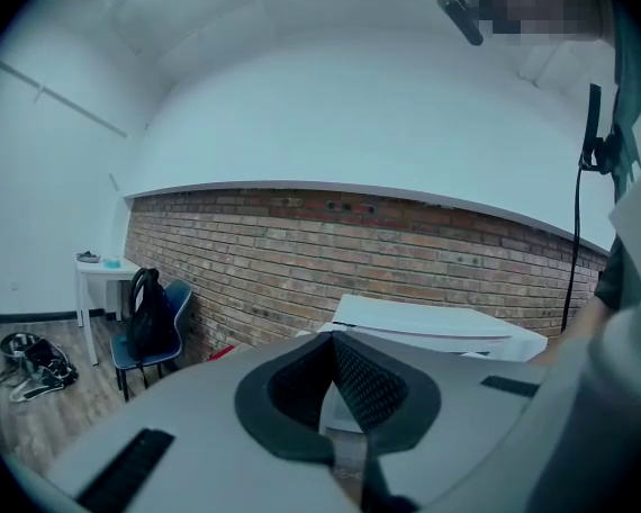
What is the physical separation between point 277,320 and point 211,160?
1020 mm

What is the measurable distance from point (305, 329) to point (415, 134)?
1.07 metres

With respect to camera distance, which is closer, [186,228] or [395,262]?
[395,262]

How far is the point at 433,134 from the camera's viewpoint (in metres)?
0.60

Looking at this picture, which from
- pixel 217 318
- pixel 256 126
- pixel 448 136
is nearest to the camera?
pixel 448 136

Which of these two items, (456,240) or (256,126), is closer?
(456,240)

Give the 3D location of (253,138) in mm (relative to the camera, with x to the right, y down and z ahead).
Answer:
(-379, -656, 803)

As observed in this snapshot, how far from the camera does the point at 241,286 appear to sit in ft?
2.96

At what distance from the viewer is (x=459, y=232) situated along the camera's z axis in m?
0.68

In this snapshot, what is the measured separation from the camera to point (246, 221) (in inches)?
36.48

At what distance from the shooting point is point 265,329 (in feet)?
2.79

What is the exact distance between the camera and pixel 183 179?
0.91 metres

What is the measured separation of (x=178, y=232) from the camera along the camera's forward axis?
3.511ft

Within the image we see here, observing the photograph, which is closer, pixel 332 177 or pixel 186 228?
pixel 332 177

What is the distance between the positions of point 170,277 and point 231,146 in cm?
103.7

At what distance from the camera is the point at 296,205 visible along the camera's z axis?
0.86m

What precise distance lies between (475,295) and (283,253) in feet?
3.21

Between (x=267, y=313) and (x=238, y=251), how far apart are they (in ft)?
1.25

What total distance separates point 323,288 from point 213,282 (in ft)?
2.27

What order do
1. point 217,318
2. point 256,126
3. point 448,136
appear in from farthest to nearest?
1. point 217,318
2. point 256,126
3. point 448,136

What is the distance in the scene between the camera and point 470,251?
25.91 inches

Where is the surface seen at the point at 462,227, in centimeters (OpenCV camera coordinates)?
(69.1, -13.7, 67.3)

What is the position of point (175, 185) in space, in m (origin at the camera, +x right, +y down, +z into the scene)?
(-1.012, -0.491, 0.930)
